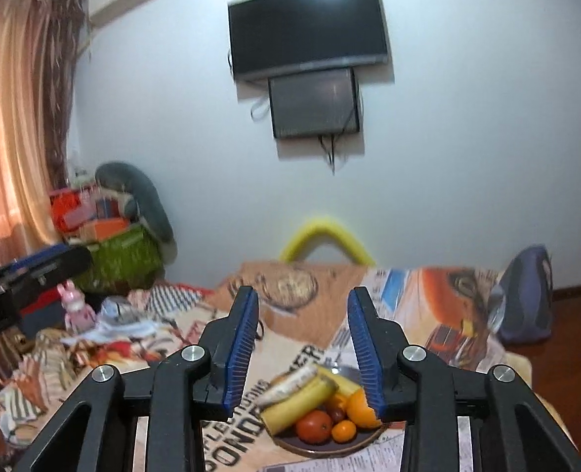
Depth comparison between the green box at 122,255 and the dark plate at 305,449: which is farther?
green box
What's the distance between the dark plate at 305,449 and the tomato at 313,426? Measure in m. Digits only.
0.04
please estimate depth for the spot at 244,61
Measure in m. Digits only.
1.25
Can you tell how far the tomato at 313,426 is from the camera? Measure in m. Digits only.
0.34
